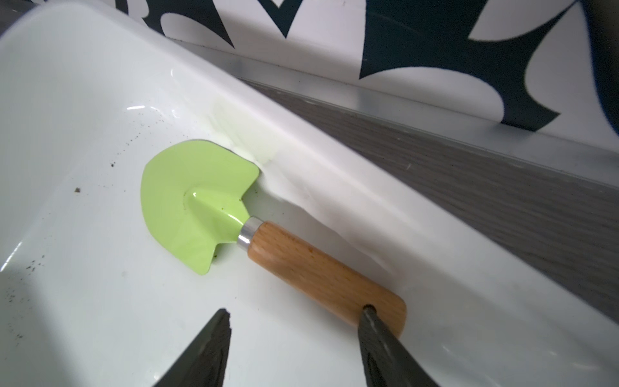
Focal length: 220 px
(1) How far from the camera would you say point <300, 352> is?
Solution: ~11.5 centimetres.
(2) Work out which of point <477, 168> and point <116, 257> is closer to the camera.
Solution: Point <477, 168>.
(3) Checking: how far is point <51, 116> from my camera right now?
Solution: ~15.0 centimetres.
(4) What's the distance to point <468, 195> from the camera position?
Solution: ~12.7 centimetres.
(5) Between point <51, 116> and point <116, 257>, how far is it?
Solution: ~10.2 centimetres.
